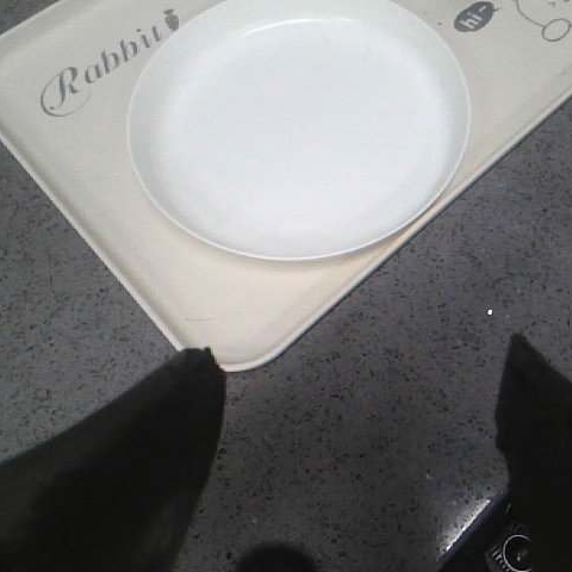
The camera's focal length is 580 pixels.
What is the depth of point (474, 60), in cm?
35.5
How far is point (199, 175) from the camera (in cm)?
32.2
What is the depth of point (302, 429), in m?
0.266
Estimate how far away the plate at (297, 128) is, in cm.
31.3
